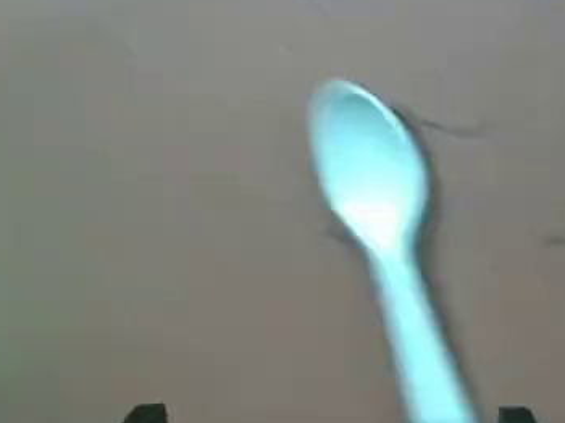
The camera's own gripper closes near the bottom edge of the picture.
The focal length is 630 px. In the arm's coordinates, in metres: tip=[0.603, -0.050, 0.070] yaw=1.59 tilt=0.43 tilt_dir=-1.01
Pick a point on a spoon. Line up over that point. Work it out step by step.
Spoon: at (396, 270)
Spot straight below the gripper: (419, 297)
Gap right in the picture ≈ -0.009 m
Gap up in the picture ≈ 0.009 m
Picture right, in the arm's axes = (cos(yaw), sin(yaw)) = (cos(1.59), sin(1.59)) = (-0.019, 1.000)
Picture up, in the arm's axes = (-sin(yaw), cos(yaw)) = (-1.000, -0.019)
Move = gap right × picture right + gap up × picture up = -0.009 × (-0.019, 1.000) + 0.009 × (-1.000, -0.019) = (-0.009, -0.009) m
Goal = tip + move = (0.603, -0.050) + (-0.009, -0.009) = (0.594, -0.059) m
Length of the move = √((-0.009)² + (-0.009)²) = 0.013 m
Lined up before moving (within 0.02 m)? 0.013 < 0.02, so yes
